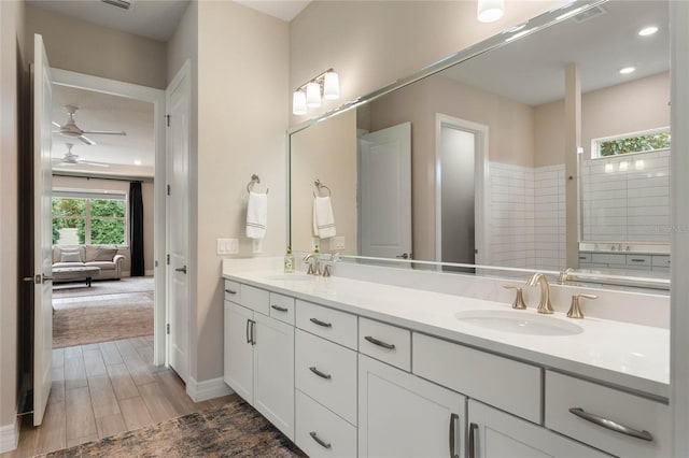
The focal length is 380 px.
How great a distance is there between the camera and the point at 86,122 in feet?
19.0

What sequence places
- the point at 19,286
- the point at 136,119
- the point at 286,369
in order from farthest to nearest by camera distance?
the point at 136,119 → the point at 19,286 → the point at 286,369

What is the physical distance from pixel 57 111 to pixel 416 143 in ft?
17.9

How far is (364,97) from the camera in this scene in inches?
90.4

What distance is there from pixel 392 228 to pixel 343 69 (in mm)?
1130

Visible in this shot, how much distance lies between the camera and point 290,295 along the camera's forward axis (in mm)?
1904

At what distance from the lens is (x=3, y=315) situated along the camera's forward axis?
206 cm

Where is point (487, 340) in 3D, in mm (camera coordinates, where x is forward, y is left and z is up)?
(1023, -383, -299)

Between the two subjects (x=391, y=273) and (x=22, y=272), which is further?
(x=22, y=272)

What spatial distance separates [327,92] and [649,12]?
5.60 ft

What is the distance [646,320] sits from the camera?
1158 mm

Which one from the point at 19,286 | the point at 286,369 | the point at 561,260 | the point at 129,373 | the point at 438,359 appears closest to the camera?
the point at 438,359

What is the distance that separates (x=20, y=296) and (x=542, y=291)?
2975mm

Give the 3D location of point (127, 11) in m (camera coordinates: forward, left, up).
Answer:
(2.84, 1.62, 1.63)

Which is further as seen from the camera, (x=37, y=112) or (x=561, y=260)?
(x=37, y=112)

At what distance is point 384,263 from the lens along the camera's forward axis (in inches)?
85.7

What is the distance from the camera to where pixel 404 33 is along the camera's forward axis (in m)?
2.03

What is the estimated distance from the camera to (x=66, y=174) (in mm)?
9016

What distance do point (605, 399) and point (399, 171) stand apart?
1.48 m

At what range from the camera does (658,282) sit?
3.82 ft

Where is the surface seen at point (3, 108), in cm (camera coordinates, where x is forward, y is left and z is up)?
(204, 182, 65)

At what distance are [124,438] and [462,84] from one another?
2588mm
